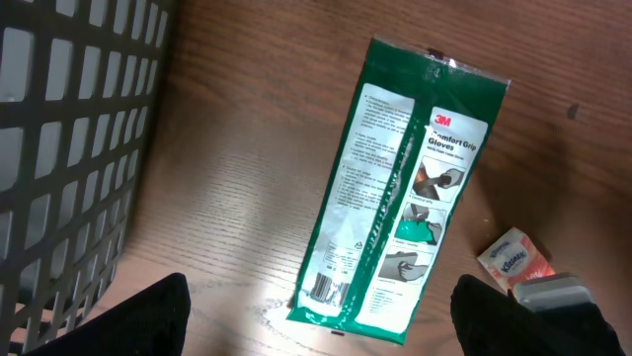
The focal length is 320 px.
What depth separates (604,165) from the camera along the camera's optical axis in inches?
13.22

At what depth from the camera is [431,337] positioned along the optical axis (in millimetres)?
379

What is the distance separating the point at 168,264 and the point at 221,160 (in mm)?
130

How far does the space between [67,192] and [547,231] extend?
0.43m

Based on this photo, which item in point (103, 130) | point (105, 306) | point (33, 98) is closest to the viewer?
point (33, 98)

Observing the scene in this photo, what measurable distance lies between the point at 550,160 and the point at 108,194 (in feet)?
1.34

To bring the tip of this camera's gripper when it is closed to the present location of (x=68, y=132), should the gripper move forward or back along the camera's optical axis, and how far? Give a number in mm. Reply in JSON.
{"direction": "forward", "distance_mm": 61}

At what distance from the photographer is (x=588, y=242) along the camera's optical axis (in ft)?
1.17

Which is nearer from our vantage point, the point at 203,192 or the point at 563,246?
the point at 203,192

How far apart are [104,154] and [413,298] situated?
0.32 metres

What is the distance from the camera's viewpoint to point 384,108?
0.30 m

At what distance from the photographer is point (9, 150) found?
0.402 feet

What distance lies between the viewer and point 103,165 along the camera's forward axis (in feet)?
0.67

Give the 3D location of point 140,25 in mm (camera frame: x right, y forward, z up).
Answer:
(-112, 200, 96)

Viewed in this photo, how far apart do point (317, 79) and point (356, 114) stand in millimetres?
49

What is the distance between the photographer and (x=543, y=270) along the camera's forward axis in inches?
12.37

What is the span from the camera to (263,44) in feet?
0.96

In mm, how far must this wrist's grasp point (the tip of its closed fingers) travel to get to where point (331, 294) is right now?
263

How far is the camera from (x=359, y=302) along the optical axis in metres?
0.34

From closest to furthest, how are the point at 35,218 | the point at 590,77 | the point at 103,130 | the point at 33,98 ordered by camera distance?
the point at 33,98
the point at 35,218
the point at 103,130
the point at 590,77

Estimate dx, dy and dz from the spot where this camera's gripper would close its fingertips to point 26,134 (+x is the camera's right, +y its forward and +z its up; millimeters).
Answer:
(-117, 33, 51)

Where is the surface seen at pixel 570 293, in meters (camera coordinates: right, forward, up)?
(0.163, 0.204, -0.074)

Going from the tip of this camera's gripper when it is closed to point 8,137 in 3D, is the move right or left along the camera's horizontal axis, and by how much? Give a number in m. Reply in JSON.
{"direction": "left", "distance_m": 0.117}

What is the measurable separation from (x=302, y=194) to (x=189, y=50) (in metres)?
0.17

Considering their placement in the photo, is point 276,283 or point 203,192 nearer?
point 203,192

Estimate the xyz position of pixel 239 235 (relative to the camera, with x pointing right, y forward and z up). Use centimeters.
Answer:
(-8.3, 33.8, -6.0)
